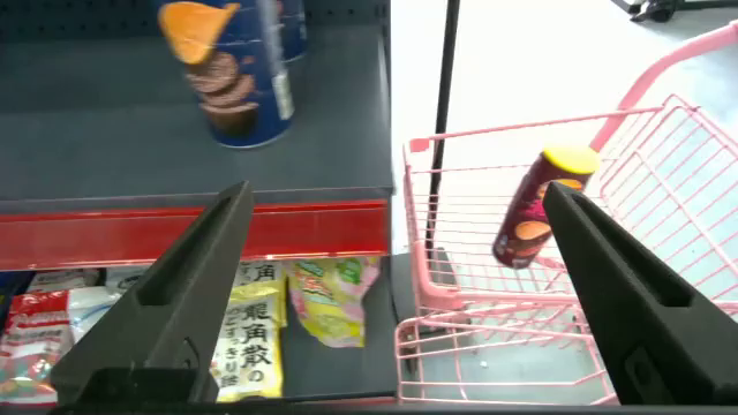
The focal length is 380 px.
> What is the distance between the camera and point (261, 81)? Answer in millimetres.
238 millimetres.
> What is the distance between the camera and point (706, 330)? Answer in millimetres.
68 millimetres.
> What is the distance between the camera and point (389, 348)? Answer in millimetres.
534 millimetres.
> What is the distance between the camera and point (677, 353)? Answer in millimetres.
65 millimetres.
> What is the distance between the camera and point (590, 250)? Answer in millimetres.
94 millimetres.
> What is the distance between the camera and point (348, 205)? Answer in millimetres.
248 millimetres.
